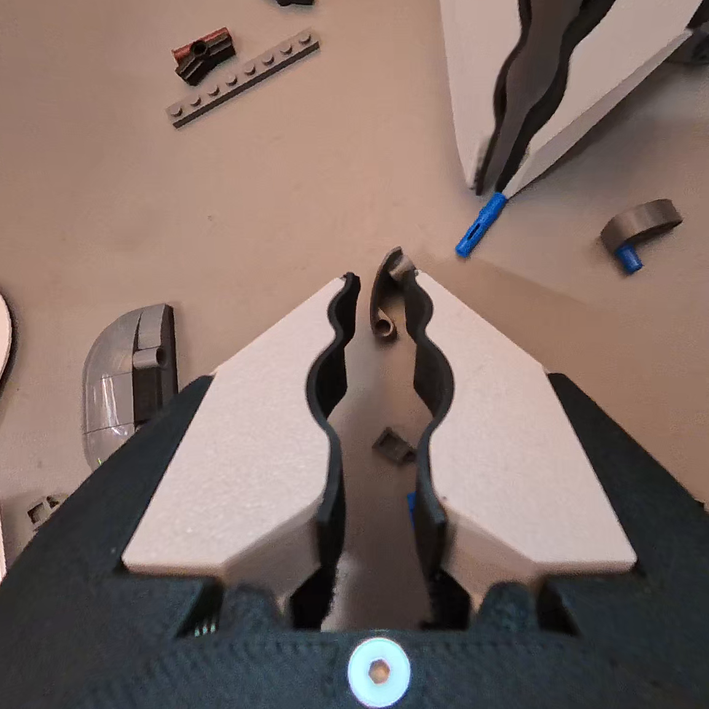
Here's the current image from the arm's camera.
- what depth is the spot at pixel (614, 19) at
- It's about 110 millimetres away.
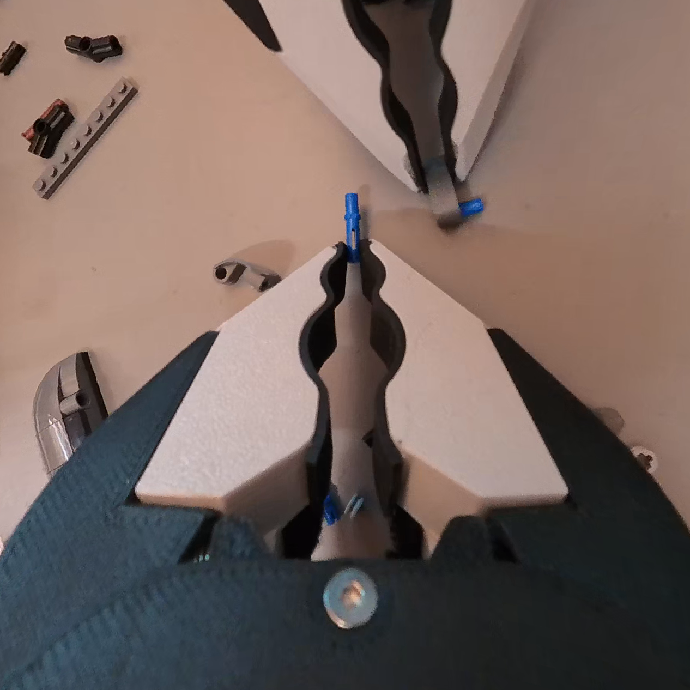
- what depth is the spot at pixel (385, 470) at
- It's about 76 millimetres away.
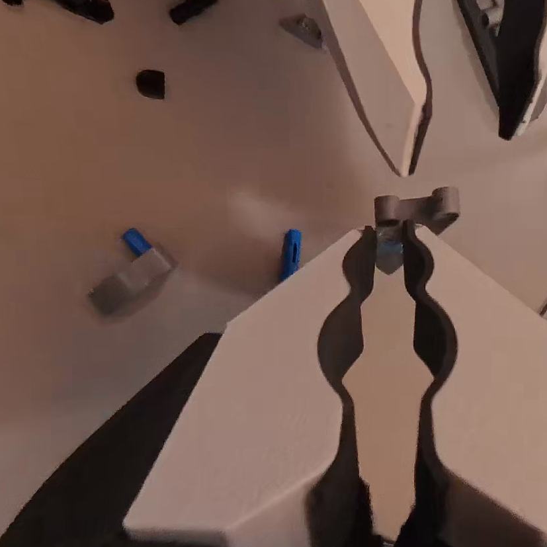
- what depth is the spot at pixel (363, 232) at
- It's about 124 millimetres away.
